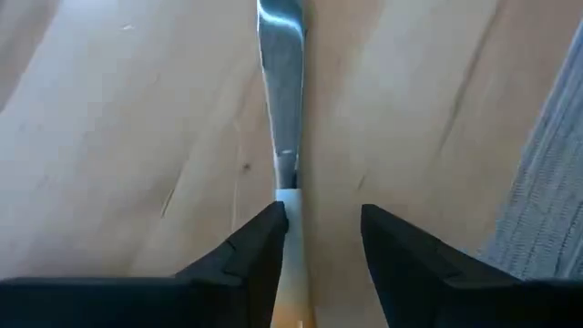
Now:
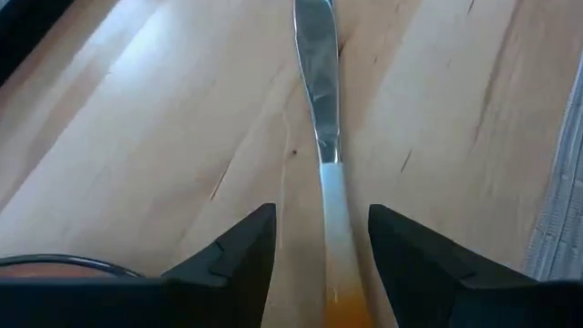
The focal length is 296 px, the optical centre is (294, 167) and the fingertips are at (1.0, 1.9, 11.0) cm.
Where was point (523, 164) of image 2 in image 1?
[483, 181]
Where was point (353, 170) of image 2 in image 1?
[313, 184]
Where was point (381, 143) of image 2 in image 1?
[339, 157]
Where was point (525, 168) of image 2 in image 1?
[484, 185]
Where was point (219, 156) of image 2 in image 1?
[168, 165]
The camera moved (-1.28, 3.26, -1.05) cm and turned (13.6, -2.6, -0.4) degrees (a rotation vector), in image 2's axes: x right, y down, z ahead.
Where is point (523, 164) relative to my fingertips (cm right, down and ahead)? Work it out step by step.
In image 1: (483, 181)
Lens distortion: small
Corrected for the turn = (483, 181) rotated by (-13.6, 2.6, 0.4) degrees = (511, 257)
Shift in y = 257 − 164 = 93 px
Pixels from centre = 257 − 167 = 90 px
Depth = (focal length × move down − pixels from centre × move ahead) / shift = (296 × 3.26 − 90 × (-1.05)) / 93 = (964.96 − (-94.5)) / 93 = 1059.46 / 93 = 11.4 cm
Right of the camera ≈ 9.0 cm
Down from the camera ≈ -0.1 cm
Offset = (right, down, depth) − fingertips = (9.0, -0.1, 11.4) − (1.0, 1.9, 11.0) = (8.0, -2.0, 0.4) cm
Between the fingers? no
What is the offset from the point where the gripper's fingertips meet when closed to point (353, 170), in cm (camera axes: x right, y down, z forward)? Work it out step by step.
In image 1: (313, 184)
Lens distortion: small
Corrected for the turn = (313, 184) rotated by (-13.6, 2.6, 0.4) degrees = (327, 257)
Shift in y = 257 − 170 = 87 px
Pixels from centre = 257 − 167 = 90 px
Depth = (focal length × move down − pixels from centre × move ahead) / shift = (296 × 3.26 − 90 × (-1.05)) / 87 = (964.96 − (-94.5)) / 87 = 1059.46 / 87 = 12.2 cm
Right of the camera = (x − centre x) × depth / focal length = (353 − 294) × 12.2 / 296 = 2.4 cm
Down from the camera = (y − centre y) × depth / focal length = (170 − 167) × 12.2 / 296 = 0.1 cm
Offset = (right, down, depth) − fingertips = (2.4, 0.1, 12.2) − (1.0, 1.9, 11.0) = (1.4, -1.8, 1.2) cm
Between the fingers? no
